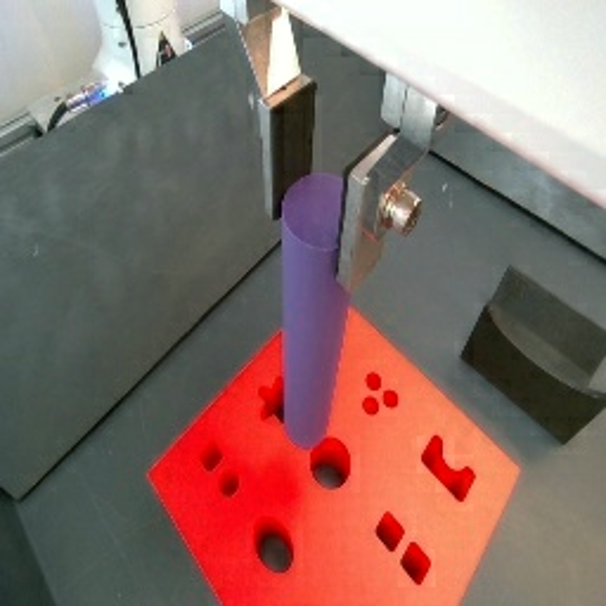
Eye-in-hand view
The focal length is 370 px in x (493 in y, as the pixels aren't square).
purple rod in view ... 1.
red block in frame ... 1.
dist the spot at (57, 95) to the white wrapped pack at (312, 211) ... No white wrapped pack in this image.
